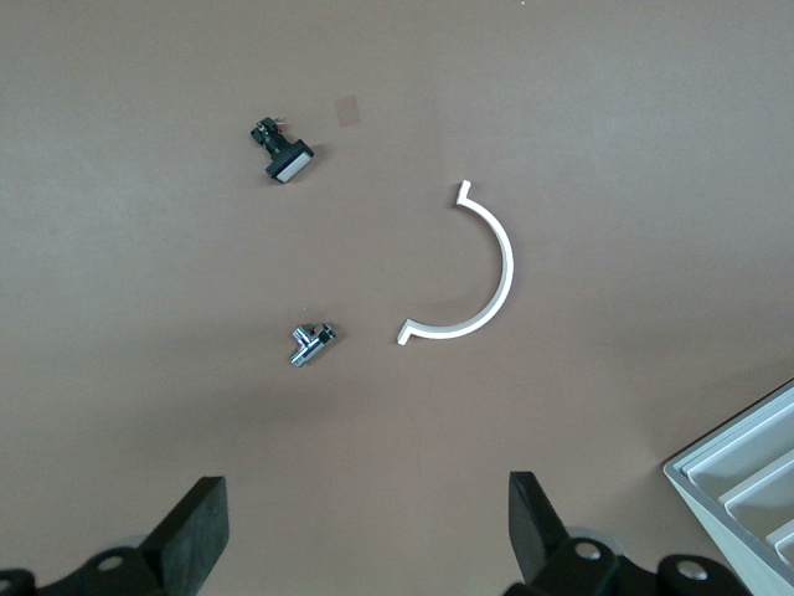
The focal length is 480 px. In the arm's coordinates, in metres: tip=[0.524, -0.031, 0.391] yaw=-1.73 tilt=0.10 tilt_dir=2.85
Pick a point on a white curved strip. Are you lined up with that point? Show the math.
White curved strip: pixel (412, 328)
Spot straight below the gripper: (396, 294)
Offset right in the image ≈ 0.017 m
Offset up in the image ≈ -0.037 m
Image right, in the arm's axes = (cos(yaw), sin(yaw)) = (cos(-1.73), sin(-1.73)) = (-0.159, -0.987)
Image up, in the arm's axes = (-sin(yaw), cos(yaw)) = (0.987, -0.159)
Move = offset right · image right + offset up · image up = 0.017 · (-0.159, -0.987) + (-0.037) · (0.987, -0.159) = (-0.039, -0.011) m
Goal = tip + move = (0.524, -0.031) + (-0.039, -0.011) = (0.485, -0.042) m
Length of the move = √((-0.039)² + (-0.011)²) = 0.041 m
Lined up (within 0.02 m)? 0.041 ≥ 0.02, so no
